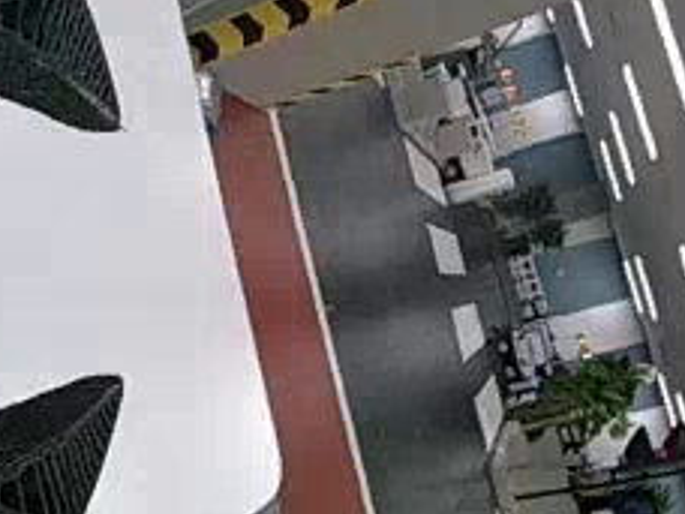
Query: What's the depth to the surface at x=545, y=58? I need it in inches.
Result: 383.3 inches
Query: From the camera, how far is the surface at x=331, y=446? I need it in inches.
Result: 119.0 inches
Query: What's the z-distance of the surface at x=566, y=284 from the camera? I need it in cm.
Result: 1015.3 centimetres
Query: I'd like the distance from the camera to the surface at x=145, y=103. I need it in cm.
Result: 59.7 centimetres
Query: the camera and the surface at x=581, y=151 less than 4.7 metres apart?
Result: nope
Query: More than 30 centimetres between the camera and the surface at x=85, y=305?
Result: yep
